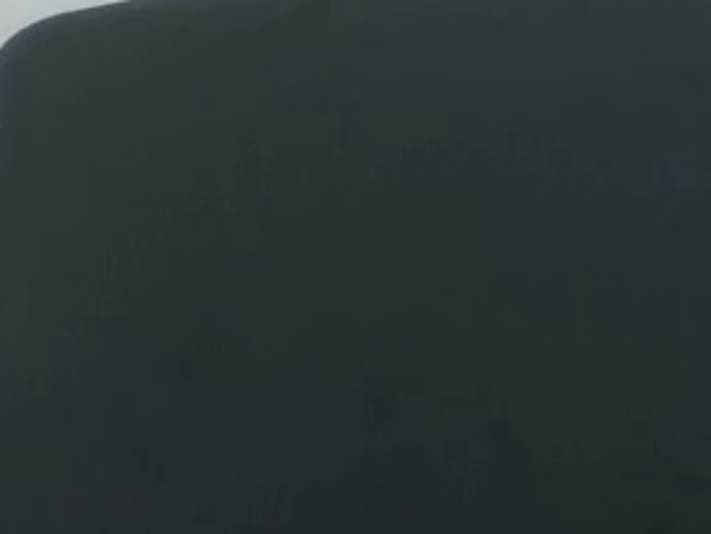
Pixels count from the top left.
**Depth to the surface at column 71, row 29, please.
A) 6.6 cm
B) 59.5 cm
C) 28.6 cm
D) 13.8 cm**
B

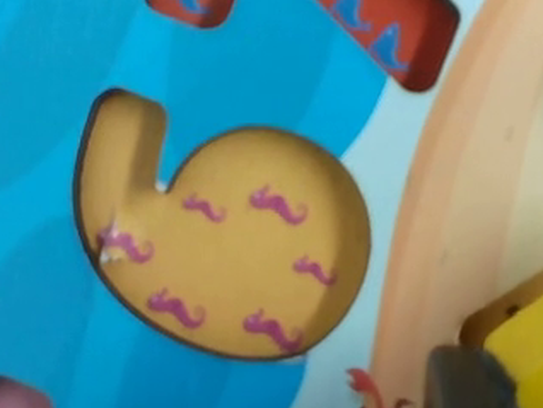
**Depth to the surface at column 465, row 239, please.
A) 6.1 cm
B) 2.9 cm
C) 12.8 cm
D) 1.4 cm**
C

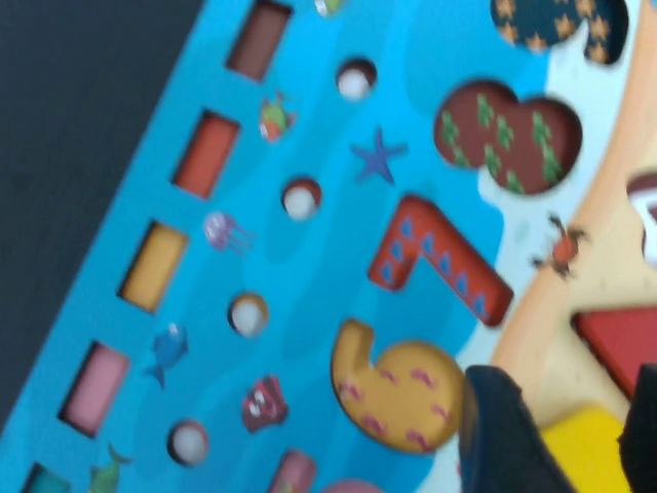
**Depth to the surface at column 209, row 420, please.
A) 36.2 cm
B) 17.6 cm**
B

